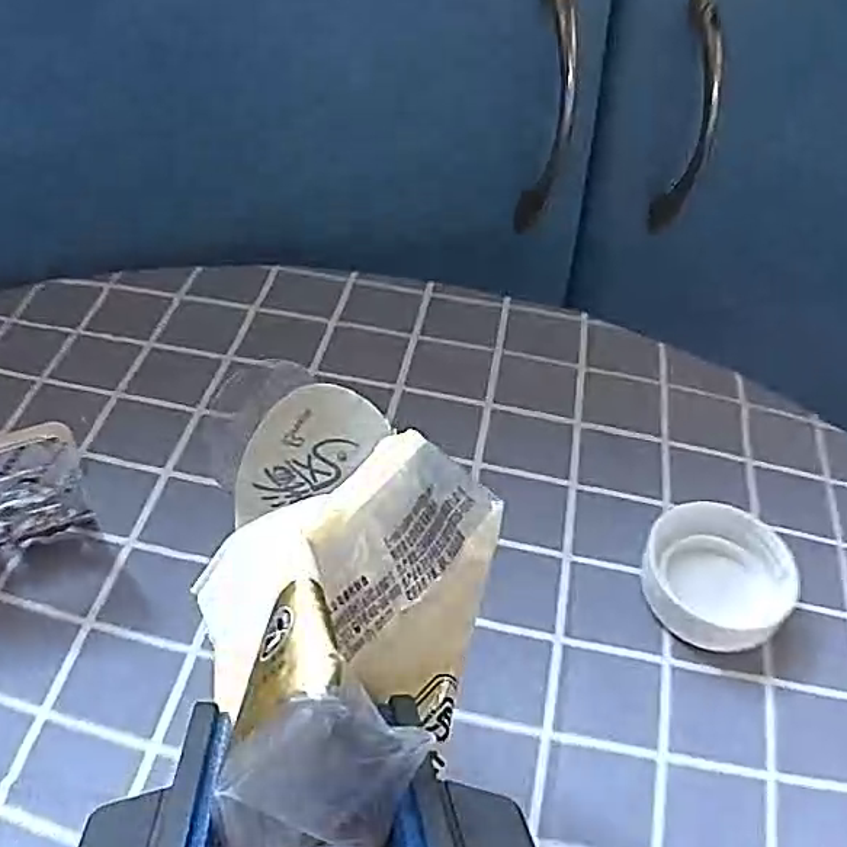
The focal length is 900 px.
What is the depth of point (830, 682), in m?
0.188
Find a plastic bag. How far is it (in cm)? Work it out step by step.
Location: (321, 767)
Edge pixels: (216, 820), (433, 740)
Span in pixels = sqrt((433 - 216)^2 + (820 - 740)^2) = 231 px
Actual span: about 2.6 cm
Distance from the camera = focal length * actual span / span in pixels = 900 * 2.6 / 231 = 10.1 cm
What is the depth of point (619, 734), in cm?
18.3
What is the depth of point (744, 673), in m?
0.191
